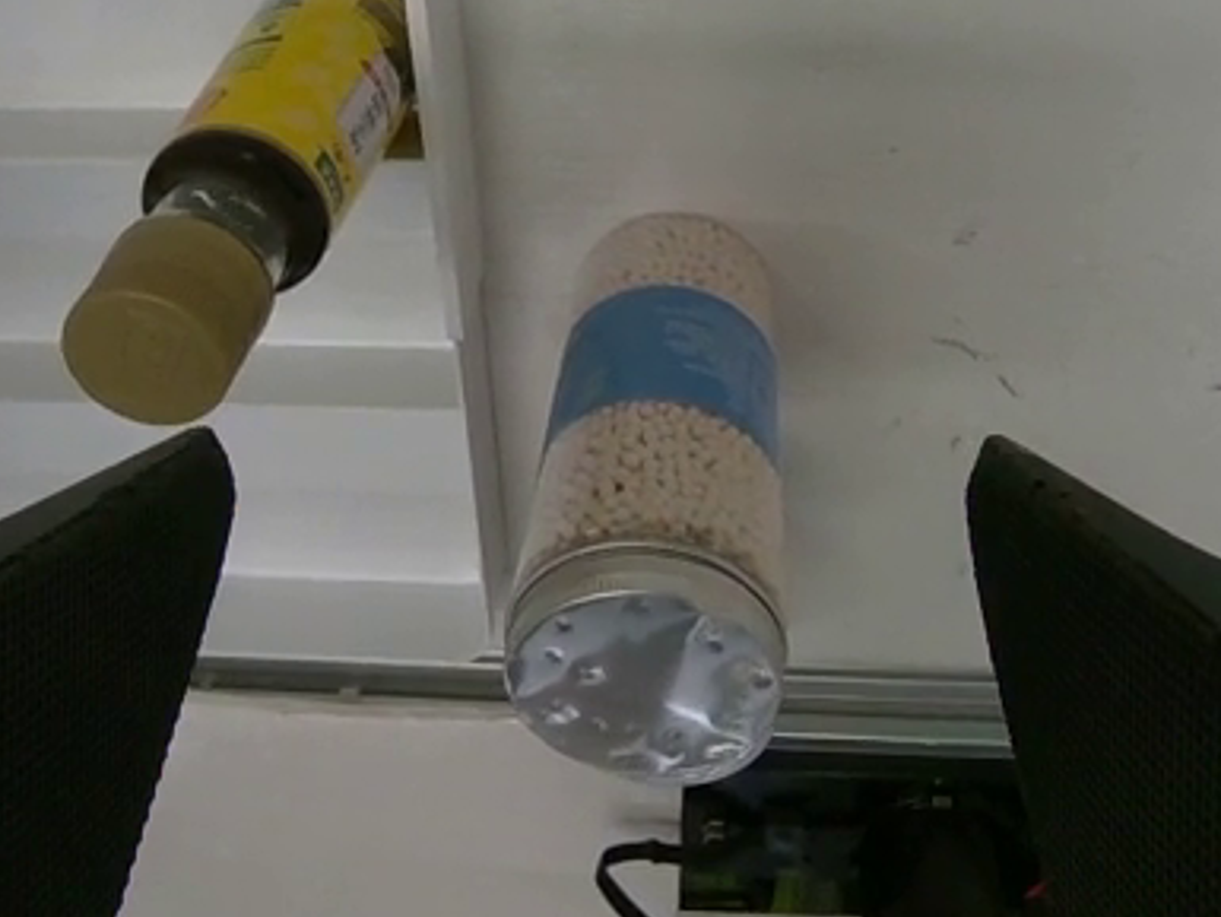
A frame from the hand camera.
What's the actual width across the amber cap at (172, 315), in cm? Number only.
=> 2.6
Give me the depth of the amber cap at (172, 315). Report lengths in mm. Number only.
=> 198
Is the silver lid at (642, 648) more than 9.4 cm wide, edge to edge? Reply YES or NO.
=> NO
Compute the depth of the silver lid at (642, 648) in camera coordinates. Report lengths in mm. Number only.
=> 244
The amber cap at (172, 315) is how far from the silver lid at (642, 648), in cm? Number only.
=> 11.0
